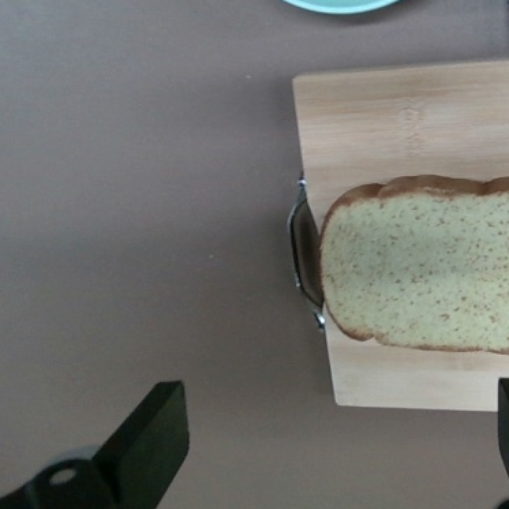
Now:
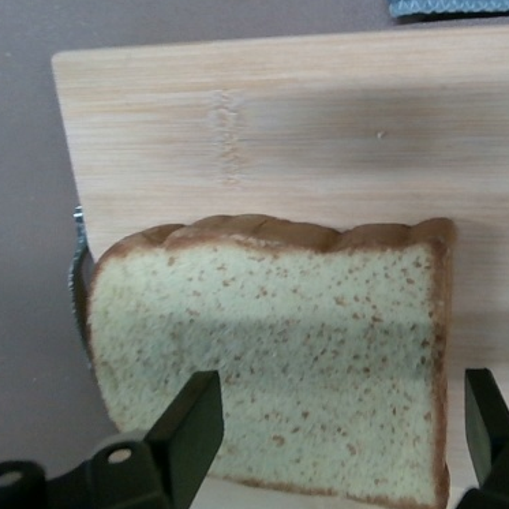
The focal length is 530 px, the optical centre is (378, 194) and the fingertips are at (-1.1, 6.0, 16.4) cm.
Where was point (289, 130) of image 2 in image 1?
[453, 121]
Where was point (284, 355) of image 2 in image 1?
[453, 261]
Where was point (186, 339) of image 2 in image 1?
[388, 255]
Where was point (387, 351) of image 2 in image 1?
out of view
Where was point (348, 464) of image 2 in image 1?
[490, 329]
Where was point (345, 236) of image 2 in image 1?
[492, 185]
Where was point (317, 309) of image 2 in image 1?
[475, 230]
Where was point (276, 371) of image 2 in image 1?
[447, 272]
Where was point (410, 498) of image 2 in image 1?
out of view
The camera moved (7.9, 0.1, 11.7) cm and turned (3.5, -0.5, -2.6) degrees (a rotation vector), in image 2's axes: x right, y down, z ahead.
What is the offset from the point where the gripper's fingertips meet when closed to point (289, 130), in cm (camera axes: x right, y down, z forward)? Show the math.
Same point in image 1: (453, 121)
Lens distortion: small
Corrected for the turn = (453, 121) rotated by (-3.5, 0.5, 2.6) degrees = (460, 157)
Parallax in x = 460 − 289 = 171 px
Pixels from centre = 460 − 378 = 82 px
Depth = (focal length × move right − pixels from centre × move ahead) / parallax = (530 × 7.9 − 82 × 11.7) / 171 = (4187 − 959.4) / 171 = 3227.6 / 171 = 18.9 cm
Right of the camera = (x − centre x) × depth / focal length = (289 − 378) × 18.9 / 530 = -3.2 cm
Down from the camera = (y − centre y) × depth / focal length = (130 − 194) × 18.9 / 530 = -2.3 cm
From the fingertips = (right, down, depth) − fingertips = (-3.2, -2.3, 18.9) − (-1.1, 6.0, 16.4) = (-2.1, -8.3, 2.5) cm
Between the fingers? no
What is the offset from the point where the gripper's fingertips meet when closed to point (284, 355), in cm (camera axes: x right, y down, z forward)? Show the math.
Same point in image 1: (453, 261)
Lens distortion: small
Corrected for the turn = (453, 261) rotated by (-3.5, 0.5, 2.6) degrees = (455, 298)
Parallax in x = 455 − 284 = 171 px
Pixels from centre = 455 − 378 = 77 px
Depth = (focal length × move right − pixels from centre × move ahead) / parallax = (530 × 7.9 − 77 × 11.7) / 171 = (4187 − 900.9) / 171 = 3286.1 / 171 = 19.2 cm
Right of the camera = (x − centre x) × depth / focal length = (284 − 378) × 19.2 / 530 = -3.4 cm
Down from the camera = (y − centre y) × depth / focal length = (355 − 194) × 19.2 / 530 = 5.8 cm
From the fingertips = (right, down, depth) − fingertips = (-3.4, 5.8, 19.2) − (-1.1, 6.0, 16.4) = (-2.3, -0.2, 2.8) cm
Between the fingers? no
